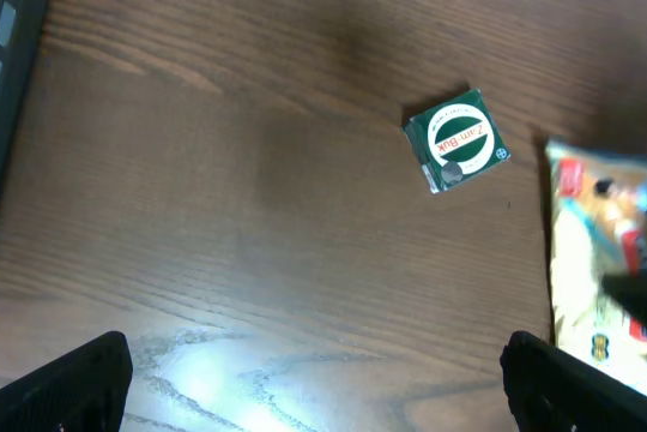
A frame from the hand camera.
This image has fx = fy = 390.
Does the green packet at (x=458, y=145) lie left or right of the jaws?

right

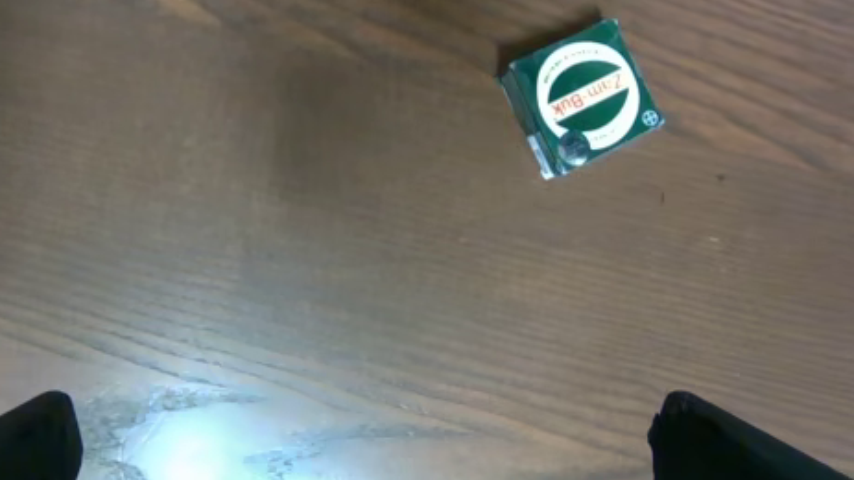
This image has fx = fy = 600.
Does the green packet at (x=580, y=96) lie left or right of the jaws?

right

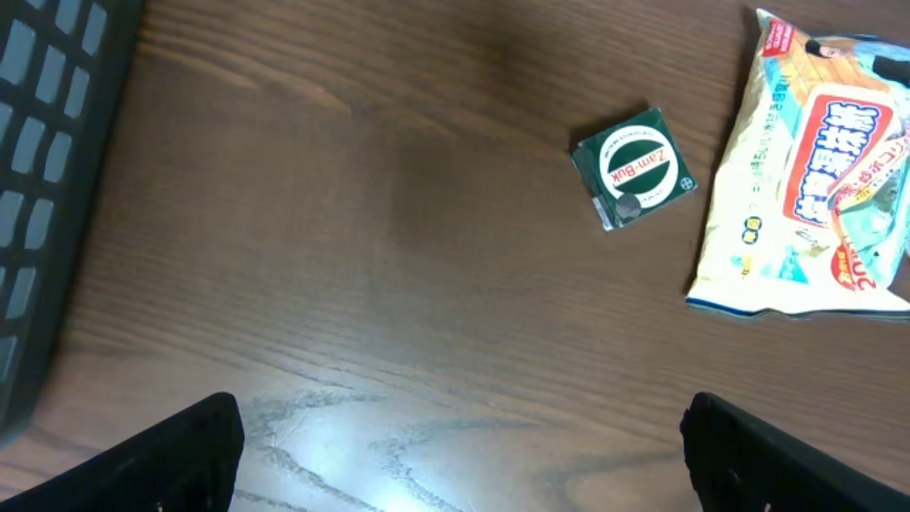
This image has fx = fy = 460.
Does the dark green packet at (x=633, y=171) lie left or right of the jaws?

right

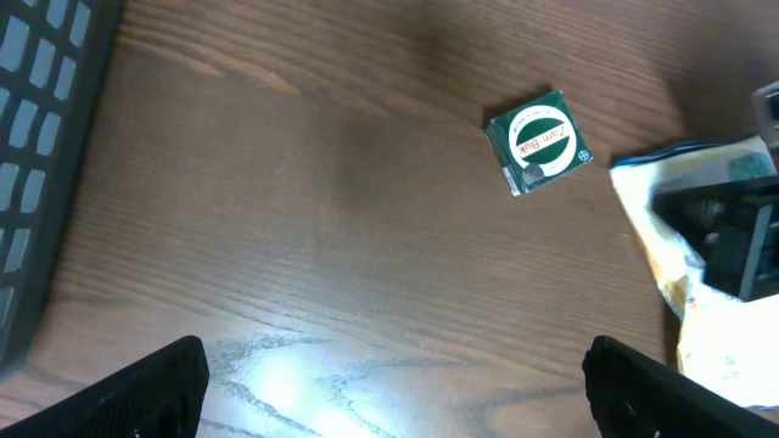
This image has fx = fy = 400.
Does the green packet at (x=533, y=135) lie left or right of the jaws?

right

